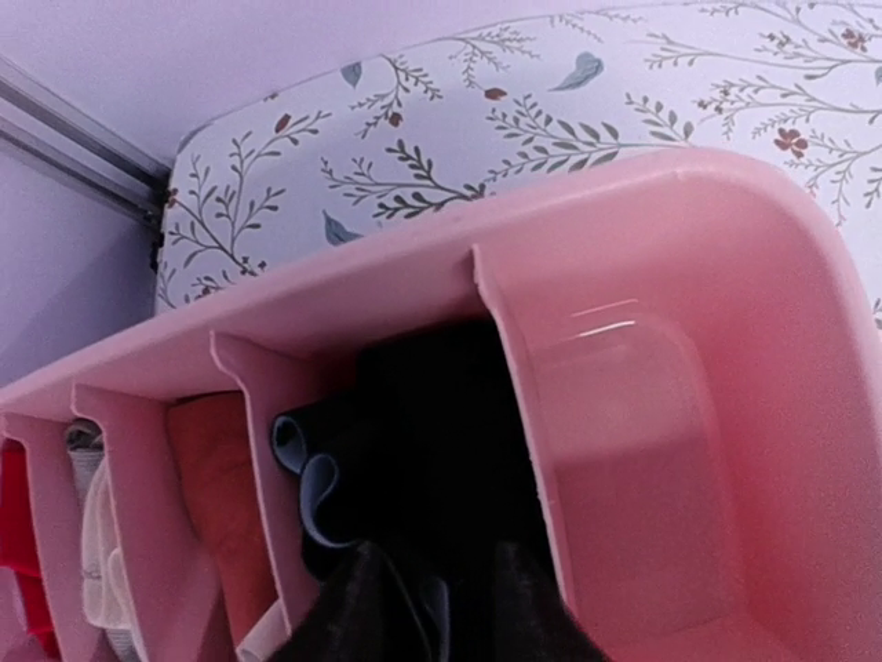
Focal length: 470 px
**Question:** How far does the pink tray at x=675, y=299 sit to either side of the jaws?
1) left by 69 millimetres
2) right by 69 millimetres
**Answer:** 2) right by 69 millimetres

**Question:** Looking at the image, how far left or right of the fingertips is the divider at x=170, y=571?
1) left by 87 millimetres
2) right by 87 millimetres
**Answer:** 1) left by 87 millimetres

**Question:** How much reach is still needed along the approach axis to get level with the pink tray?
1) 98 millimetres
2) 30 millimetres
3) 54 millimetres
**Answer:** 3) 54 millimetres

**Question:** Where does the pink tray lie vertically with respect to the gripper's line of approach, according to the wrist camera?
1) up by 40 millimetres
2) down by 40 millimetres
**Answer:** 1) up by 40 millimetres

**Question:** please estimate depth for the divider at x=170, y=571
1) 240 millimetres
2) 61 millimetres
3) 121 millimetres
4) 31 millimetres
**Answer:** 3) 121 millimetres

